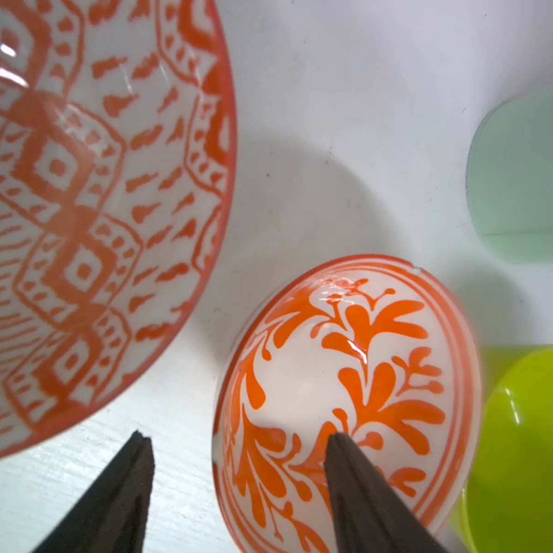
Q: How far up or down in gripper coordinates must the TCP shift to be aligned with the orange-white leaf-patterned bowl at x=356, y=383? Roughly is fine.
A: The gripper should go 0.03 m down.
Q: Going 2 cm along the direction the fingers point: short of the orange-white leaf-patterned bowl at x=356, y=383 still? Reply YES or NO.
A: YES
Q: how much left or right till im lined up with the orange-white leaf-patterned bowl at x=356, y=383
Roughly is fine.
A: Should be 0.06 m to the right.
